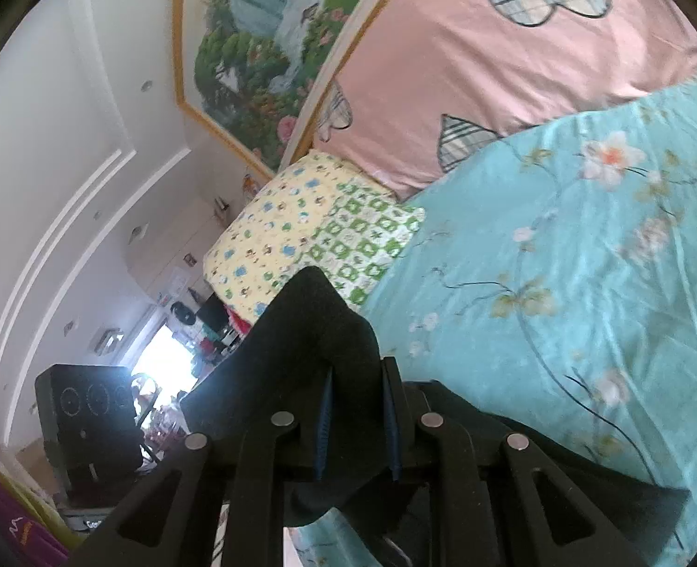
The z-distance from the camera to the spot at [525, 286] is 10.3 in.
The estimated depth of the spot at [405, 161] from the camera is 24.7 in.
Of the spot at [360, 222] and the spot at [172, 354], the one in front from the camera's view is the spot at [360, 222].
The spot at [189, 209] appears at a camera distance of 109.9 in.
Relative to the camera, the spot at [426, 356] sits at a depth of 13.1 in.
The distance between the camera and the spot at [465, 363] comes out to 10.6 in.
